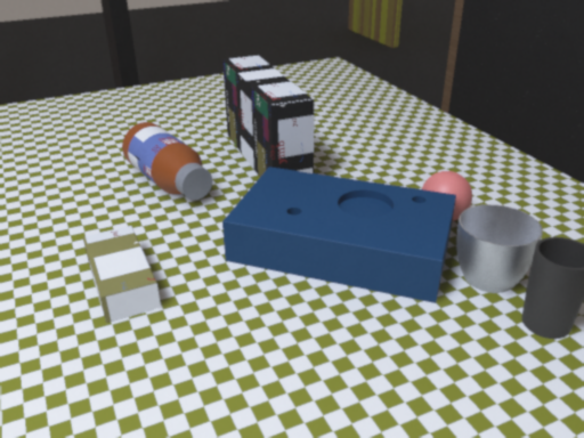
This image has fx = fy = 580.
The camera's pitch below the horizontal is 31°.
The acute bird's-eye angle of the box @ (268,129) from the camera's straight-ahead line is 21°.
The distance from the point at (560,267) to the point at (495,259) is 5.0 cm.
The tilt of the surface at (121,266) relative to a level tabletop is 0°.
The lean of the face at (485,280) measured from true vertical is 18°.
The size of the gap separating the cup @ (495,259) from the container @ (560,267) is 1.0 cm.
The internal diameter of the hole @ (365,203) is 4.4 cm.
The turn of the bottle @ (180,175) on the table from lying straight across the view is 53°.
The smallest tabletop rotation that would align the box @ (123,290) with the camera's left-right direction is 65°.
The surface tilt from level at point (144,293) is 90°.
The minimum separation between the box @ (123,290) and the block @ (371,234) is 5.9 cm.
